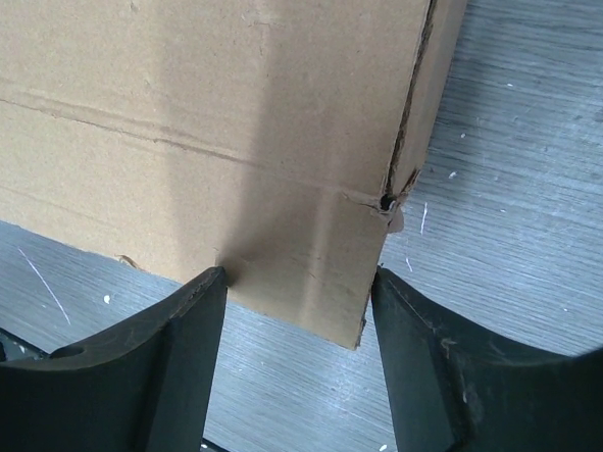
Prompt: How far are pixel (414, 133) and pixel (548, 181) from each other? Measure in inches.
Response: about 3.1in

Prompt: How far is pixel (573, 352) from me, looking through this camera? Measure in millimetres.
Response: about 187mm

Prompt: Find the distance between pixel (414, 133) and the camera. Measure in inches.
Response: about 4.8in

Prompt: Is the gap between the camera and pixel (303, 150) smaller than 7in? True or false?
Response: true

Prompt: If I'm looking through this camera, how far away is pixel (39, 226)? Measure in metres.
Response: about 0.175m

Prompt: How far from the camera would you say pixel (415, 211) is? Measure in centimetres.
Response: about 18.9cm

